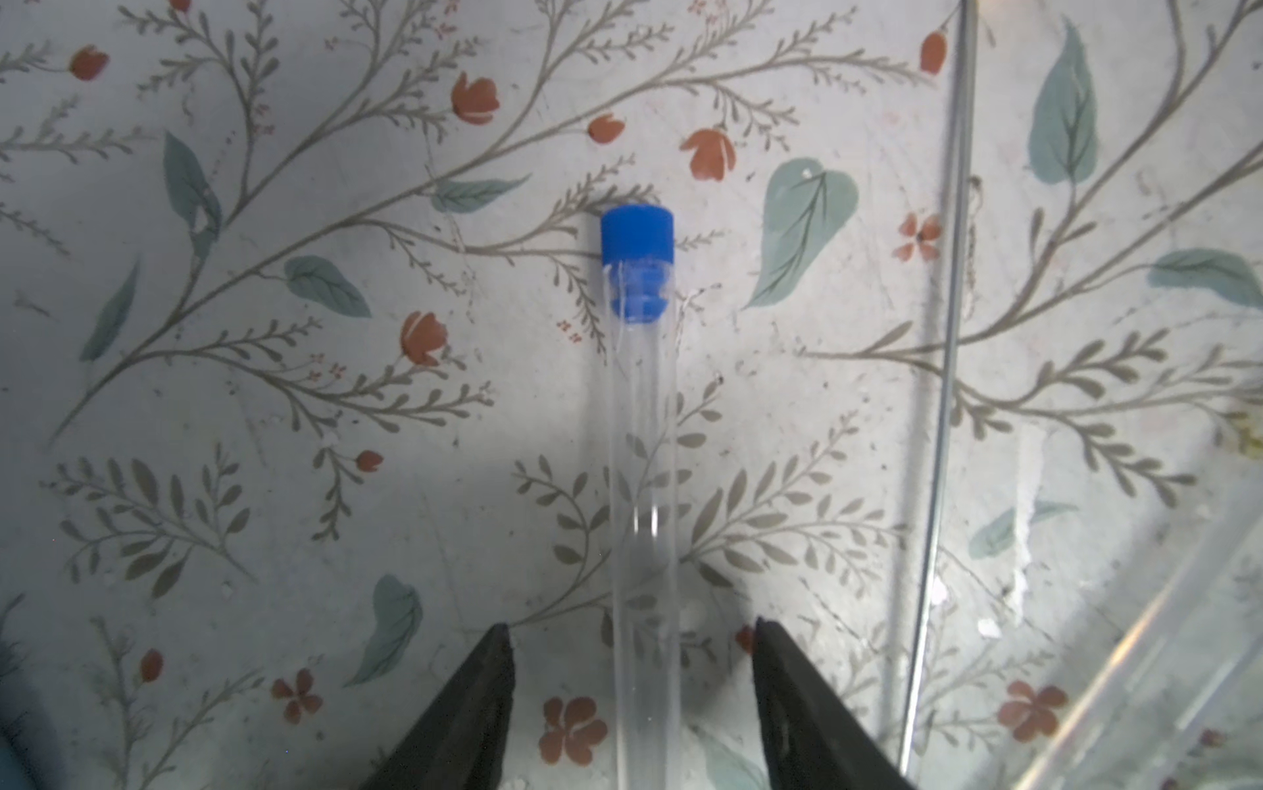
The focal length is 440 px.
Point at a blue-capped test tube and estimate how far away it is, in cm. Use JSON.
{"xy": [629, 303], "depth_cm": 9.3}
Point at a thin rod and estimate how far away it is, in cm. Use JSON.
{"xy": [962, 119], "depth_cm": 9.7}
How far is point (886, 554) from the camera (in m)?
0.10
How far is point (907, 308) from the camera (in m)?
0.10
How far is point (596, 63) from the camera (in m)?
0.10
